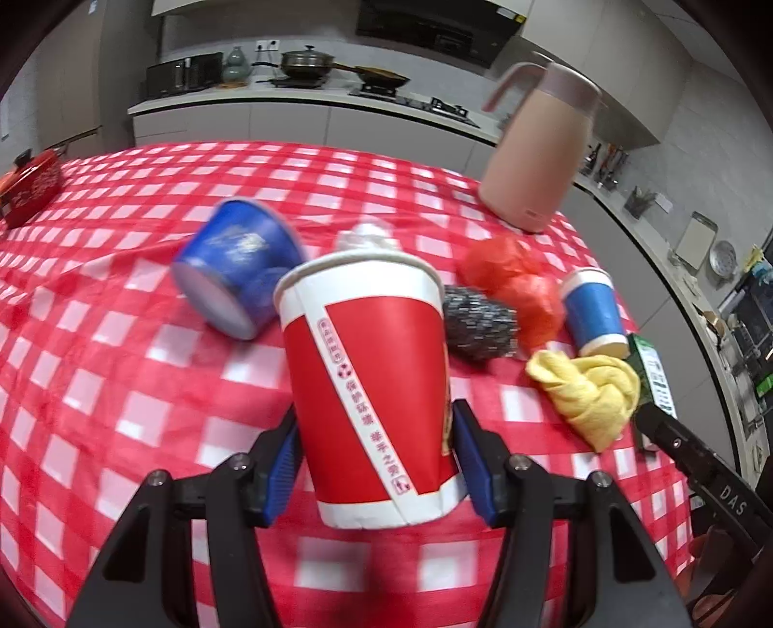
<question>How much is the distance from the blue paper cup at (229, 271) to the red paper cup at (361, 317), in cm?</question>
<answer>About 8.4 centimetres.</answer>
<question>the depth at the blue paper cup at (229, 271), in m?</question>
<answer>Roughly 0.133 metres from the viewpoint.</answer>
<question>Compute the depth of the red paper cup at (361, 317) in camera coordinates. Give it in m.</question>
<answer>Maybe 0.092 metres.</answer>
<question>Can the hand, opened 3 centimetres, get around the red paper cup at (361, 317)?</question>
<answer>No.</answer>
